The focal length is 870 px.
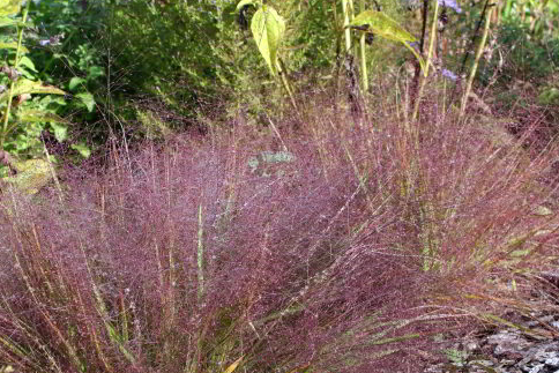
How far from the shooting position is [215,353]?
215 centimetres

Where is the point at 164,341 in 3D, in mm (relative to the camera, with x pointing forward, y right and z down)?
(2085, -278, 375)

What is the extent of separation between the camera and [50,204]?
2455 mm

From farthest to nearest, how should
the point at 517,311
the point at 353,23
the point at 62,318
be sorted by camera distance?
the point at 353,23 > the point at 517,311 > the point at 62,318

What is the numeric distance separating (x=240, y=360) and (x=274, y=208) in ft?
1.79

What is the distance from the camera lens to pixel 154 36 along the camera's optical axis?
410 centimetres

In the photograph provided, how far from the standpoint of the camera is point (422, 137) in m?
3.28

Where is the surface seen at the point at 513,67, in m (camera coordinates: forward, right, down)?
(4.29, 1.13, -0.58)

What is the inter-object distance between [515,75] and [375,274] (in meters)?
2.10

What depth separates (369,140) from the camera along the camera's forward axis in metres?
3.05

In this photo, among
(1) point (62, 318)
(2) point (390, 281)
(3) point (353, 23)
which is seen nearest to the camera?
(1) point (62, 318)

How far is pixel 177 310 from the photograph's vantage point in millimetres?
2154

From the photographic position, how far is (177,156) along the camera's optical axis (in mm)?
2868

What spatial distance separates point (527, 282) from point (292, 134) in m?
1.03

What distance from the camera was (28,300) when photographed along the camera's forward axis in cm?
210

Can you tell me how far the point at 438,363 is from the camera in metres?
2.55

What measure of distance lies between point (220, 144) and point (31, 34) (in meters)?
1.53

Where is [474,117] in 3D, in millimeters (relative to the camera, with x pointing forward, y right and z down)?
(3376, 745, -265)

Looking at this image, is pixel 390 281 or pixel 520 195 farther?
pixel 520 195

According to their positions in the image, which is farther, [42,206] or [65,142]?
[65,142]

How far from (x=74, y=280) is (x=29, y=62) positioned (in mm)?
1760

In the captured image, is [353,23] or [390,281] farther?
[353,23]

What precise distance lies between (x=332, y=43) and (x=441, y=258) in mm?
1892
